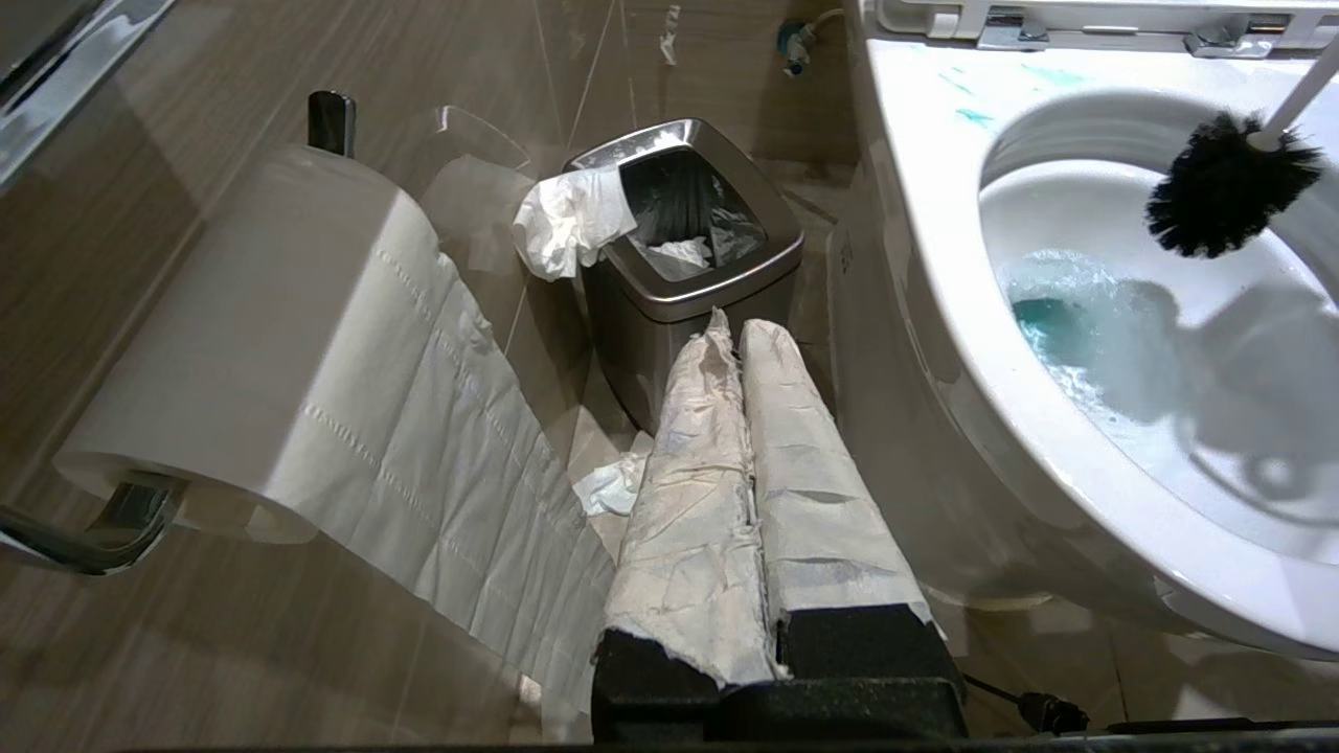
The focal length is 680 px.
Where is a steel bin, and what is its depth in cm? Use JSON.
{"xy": [685, 289], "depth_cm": 60.4}
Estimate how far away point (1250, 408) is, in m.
0.516
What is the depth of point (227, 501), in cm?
16.2
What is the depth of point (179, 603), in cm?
25.7
